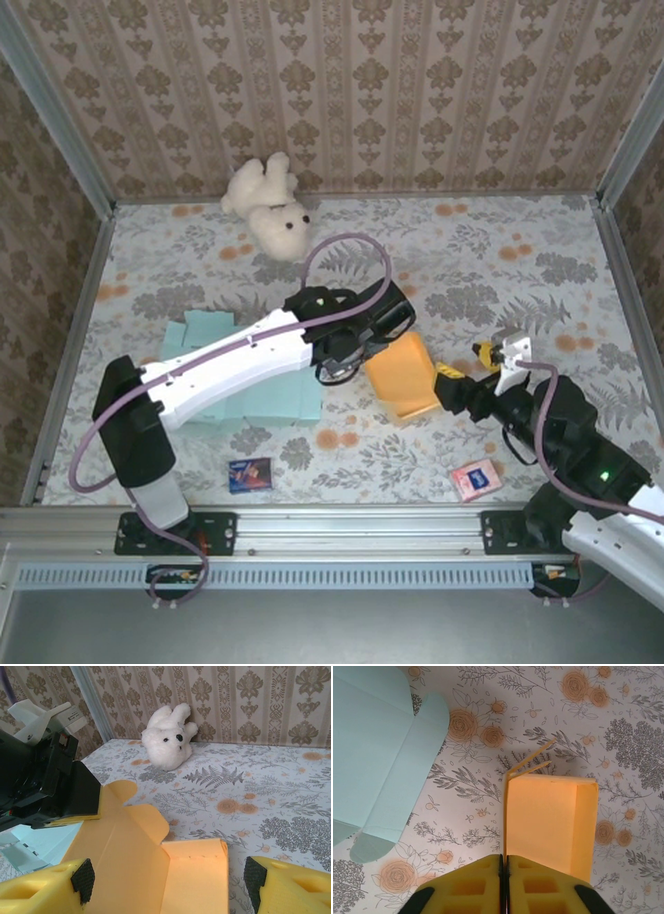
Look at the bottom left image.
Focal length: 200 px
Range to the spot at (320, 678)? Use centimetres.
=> Approximately 45.8 cm.
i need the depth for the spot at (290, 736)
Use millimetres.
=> The spot at (290, 736) sits about 565 mm away.
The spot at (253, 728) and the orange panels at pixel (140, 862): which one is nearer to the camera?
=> The orange panels at pixel (140, 862) is the nearer one.
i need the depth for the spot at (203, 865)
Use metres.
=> It's about 0.324 m away.
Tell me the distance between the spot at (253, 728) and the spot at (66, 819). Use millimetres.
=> It comes to 592 mm.
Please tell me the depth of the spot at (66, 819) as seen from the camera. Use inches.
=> The spot at (66, 819) sits about 7.2 in away.
